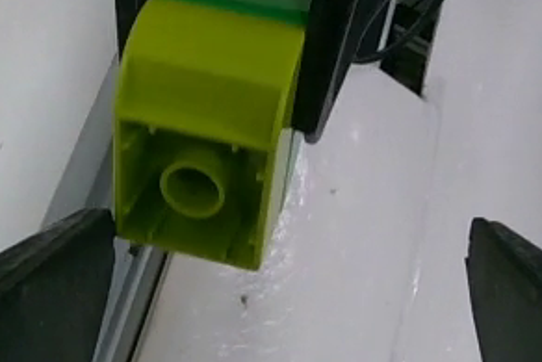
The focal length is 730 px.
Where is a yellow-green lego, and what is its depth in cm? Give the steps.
Pixel: (214, 49)
Edge pixels: (115, 104), (288, 126)
Apparent size = sqrt((288 - 115)**2 + (126 - 104)**2) = 174 px
True size ~ 3.3 cm
Distance from the camera = focal length * true size / apparent size = 730 * 3.3 / 174 = 13.8 cm
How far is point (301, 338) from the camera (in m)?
0.408
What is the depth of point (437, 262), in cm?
47.0
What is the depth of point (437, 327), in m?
0.458
